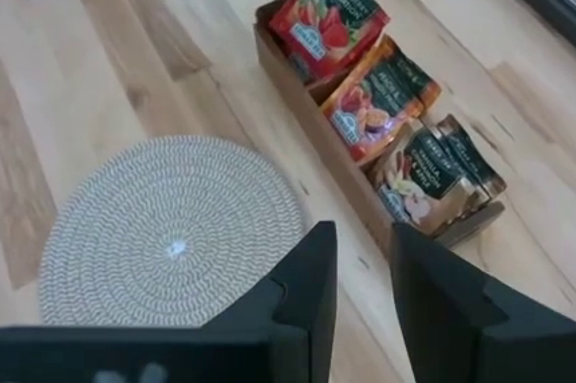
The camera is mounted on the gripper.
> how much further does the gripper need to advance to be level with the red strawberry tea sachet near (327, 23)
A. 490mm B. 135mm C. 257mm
C. 257mm
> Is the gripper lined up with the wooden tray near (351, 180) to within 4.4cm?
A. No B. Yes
A. No
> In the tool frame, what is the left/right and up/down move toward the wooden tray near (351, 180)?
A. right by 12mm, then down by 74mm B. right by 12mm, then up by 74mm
A. right by 12mm, then down by 74mm
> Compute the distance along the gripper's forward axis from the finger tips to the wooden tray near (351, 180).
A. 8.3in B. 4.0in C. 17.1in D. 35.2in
A. 8.3in
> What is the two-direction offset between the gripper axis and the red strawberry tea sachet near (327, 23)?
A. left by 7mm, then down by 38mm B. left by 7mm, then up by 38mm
B. left by 7mm, then up by 38mm
